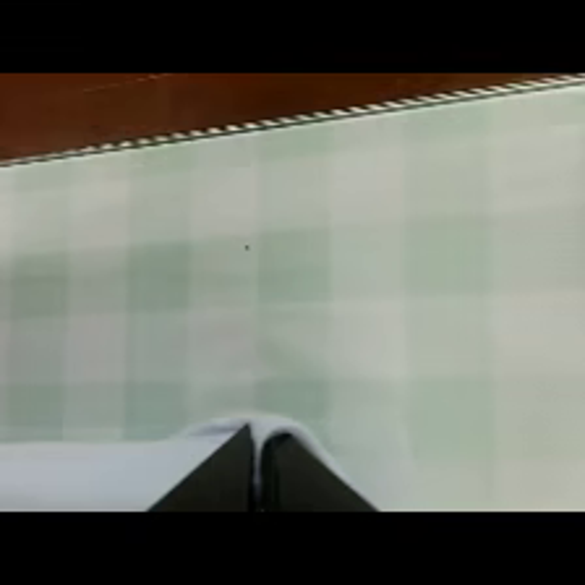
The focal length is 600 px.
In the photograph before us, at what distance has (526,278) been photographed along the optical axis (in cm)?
28.5

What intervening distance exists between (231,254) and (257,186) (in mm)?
39

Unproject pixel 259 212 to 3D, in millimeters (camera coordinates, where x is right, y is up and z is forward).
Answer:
(3, 60, 322)

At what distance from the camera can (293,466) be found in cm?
15.8

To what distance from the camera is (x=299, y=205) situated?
1.038 feet

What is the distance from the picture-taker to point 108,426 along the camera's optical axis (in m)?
0.338

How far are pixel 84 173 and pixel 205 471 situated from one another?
25.8cm

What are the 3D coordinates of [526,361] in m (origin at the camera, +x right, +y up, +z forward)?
(0.127, -0.017, 0.280)

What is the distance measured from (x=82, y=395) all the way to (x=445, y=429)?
19.9 cm

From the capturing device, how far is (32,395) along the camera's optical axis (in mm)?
355

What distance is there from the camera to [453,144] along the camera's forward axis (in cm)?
30.0

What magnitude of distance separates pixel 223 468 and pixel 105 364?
201mm

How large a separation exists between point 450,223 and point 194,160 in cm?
14.4

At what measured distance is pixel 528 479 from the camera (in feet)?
0.898

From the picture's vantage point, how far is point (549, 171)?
287mm

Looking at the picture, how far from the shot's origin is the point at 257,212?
0.323 m

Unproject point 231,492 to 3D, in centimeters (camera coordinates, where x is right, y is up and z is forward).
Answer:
(-0.5, -4.0, 14.2)

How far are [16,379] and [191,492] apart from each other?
0.830 feet
